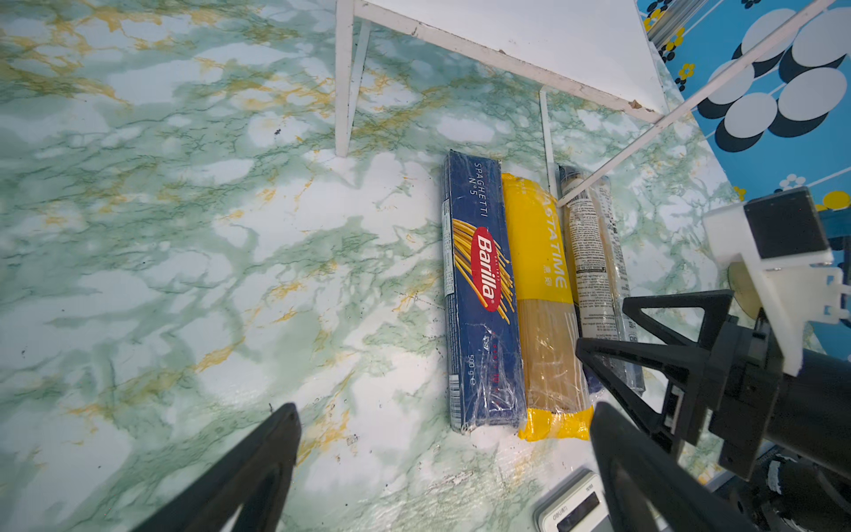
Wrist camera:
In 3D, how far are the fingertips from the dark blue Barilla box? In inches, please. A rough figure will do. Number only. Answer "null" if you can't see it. 7
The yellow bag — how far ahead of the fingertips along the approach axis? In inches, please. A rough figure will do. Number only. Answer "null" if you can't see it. 9
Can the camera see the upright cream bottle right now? No
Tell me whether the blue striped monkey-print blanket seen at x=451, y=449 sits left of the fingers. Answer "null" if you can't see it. null
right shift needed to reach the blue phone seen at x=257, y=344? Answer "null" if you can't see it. null
